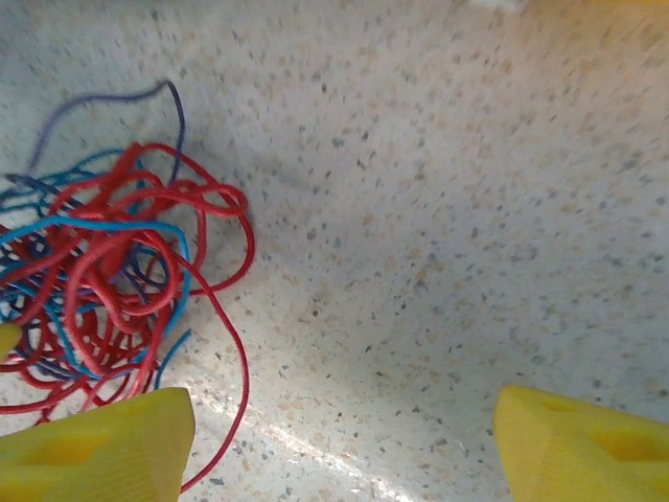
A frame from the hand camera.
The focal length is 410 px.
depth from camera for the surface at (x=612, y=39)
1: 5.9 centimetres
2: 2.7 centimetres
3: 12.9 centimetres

3

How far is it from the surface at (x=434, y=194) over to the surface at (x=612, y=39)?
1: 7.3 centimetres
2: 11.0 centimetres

1

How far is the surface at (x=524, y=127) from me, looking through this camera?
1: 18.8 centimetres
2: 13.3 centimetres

2

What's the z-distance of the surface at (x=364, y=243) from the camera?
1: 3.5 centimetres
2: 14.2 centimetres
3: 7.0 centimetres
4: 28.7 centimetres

2

